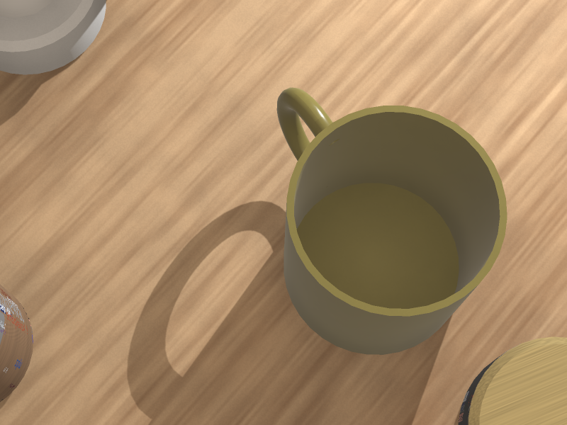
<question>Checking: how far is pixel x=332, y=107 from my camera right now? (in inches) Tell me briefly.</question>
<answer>The distance between the lens and pixel x=332, y=107 is 21.1 inches.</answer>
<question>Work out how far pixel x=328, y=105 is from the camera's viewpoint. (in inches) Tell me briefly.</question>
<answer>The z-distance from the camera to pixel x=328, y=105 is 21.1 inches.</answer>
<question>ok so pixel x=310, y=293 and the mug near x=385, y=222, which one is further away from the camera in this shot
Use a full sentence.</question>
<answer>Between pixel x=310, y=293 and the mug near x=385, y=222, the one lying at greater depth is the mug near x=385, y=222.</answer>
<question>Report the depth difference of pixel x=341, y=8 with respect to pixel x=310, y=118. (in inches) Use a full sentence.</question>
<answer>From the camera, pixel x=341, y=8 is more distant than pixel x=310, y=118 by 4.3 inches.</answer>
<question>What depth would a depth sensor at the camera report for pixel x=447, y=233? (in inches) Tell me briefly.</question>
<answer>Pixel x=447, y=233 appears at a camera distance of 20.2 inches.</answer>
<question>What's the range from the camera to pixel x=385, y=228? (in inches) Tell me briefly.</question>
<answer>Looking through the camera, pixel x=385, y=228 is about 20.2 inches away.</answer>
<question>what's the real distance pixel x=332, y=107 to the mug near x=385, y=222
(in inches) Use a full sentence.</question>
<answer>The real-world distance between pixel x=332, y=107 and the mug near x=385, y=222 is approximately 2.7 inches.</answer>
